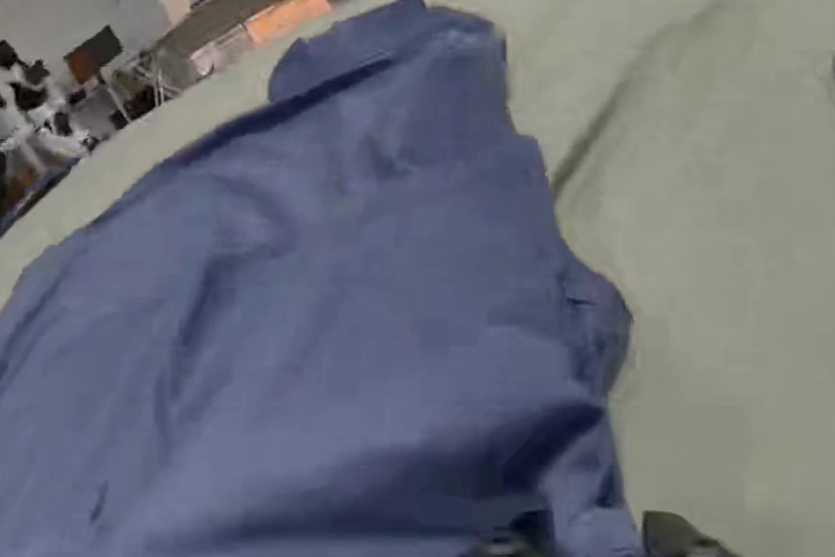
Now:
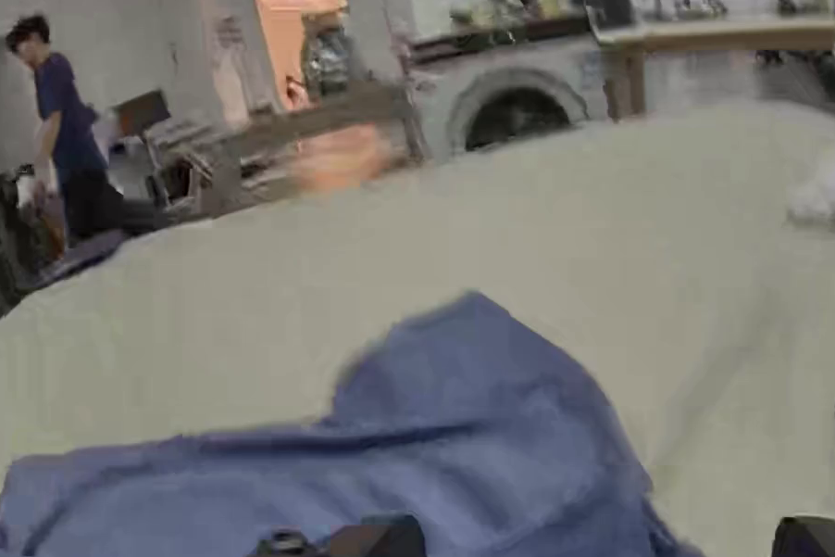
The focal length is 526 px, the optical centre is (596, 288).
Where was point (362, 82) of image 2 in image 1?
out of view
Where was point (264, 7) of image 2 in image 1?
out of view
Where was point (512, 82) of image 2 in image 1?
out of view
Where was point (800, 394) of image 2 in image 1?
[781, 53]
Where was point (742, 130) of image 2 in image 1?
out of view
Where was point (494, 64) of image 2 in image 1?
out of view
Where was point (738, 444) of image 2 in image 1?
[700, 104]
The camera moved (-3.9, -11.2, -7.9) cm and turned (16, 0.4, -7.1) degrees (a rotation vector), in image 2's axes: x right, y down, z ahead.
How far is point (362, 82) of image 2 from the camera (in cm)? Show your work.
Same point in image 1: out of view, so can't triangulate
Estimated depth: about 169.1 cm
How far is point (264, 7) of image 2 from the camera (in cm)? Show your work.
Same point in image 1: out of view, so can't triangulate
Estimated depth: about 517.5 cm
